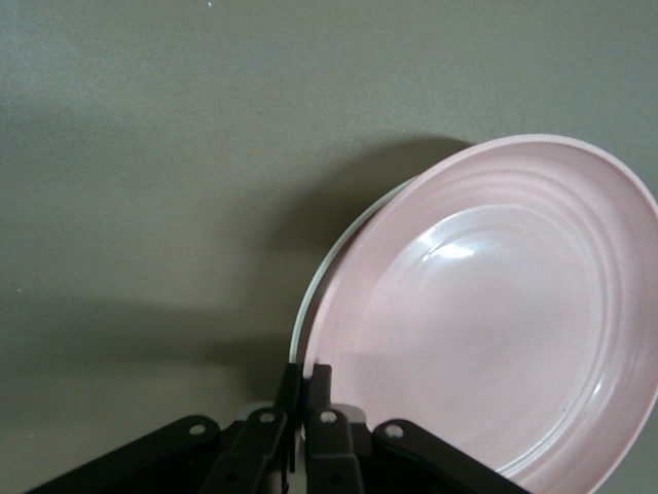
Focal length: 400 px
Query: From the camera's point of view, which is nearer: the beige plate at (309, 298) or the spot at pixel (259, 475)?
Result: the spot at pixel (259, 475)
